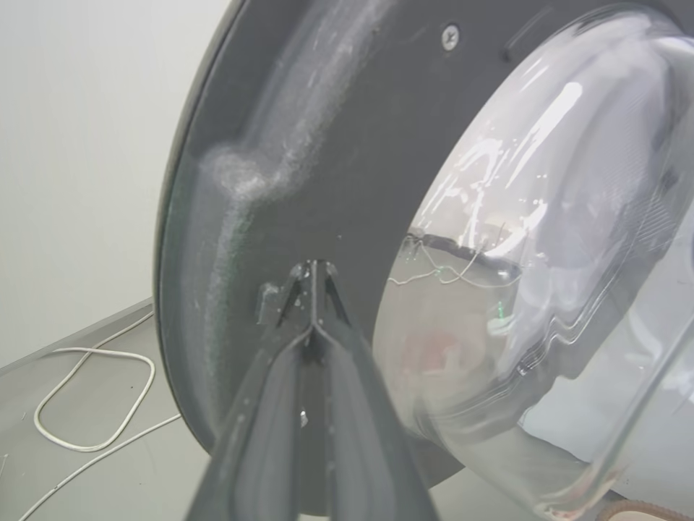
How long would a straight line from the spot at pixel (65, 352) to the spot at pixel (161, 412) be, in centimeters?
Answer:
The distance is about 36.1 cm.
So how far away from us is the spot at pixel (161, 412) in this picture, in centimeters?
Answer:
Somewhere near 70.0 cm.
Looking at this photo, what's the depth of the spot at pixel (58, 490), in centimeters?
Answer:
That's 56.5 cm.
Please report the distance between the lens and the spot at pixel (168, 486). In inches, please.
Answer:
23.0 in or so.
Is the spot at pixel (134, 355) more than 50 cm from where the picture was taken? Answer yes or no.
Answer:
Yes
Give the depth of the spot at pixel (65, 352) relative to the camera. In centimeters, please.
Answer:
About 83.4 cm from the camera.
